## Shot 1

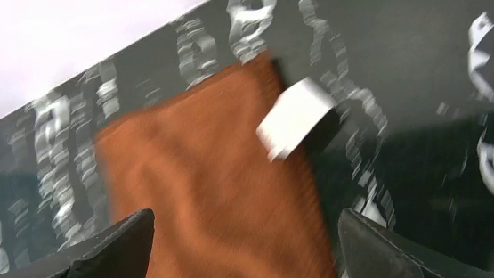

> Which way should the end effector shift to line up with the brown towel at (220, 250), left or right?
left
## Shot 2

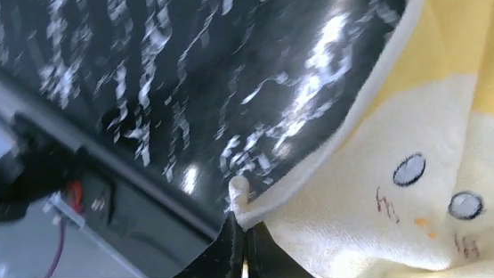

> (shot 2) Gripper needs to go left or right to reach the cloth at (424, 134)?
right
